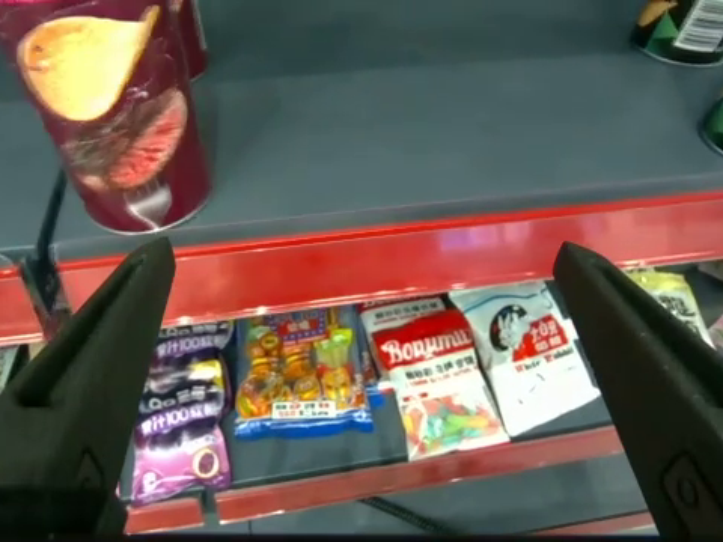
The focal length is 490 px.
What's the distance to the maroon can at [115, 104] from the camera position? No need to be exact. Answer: ~0.18 metres
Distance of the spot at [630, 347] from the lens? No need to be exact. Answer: ~0.10 metres
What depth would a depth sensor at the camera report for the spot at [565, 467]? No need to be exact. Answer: ~0.98 metres
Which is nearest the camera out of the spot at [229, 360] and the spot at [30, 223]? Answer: The spot at [30, 223]
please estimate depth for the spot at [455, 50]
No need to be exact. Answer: ~0.36 metres
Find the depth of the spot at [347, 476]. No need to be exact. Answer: ~0.56 metres
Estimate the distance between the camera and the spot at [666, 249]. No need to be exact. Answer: ~0.28 metres
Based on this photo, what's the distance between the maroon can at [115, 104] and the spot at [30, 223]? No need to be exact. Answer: ~0.10 metres
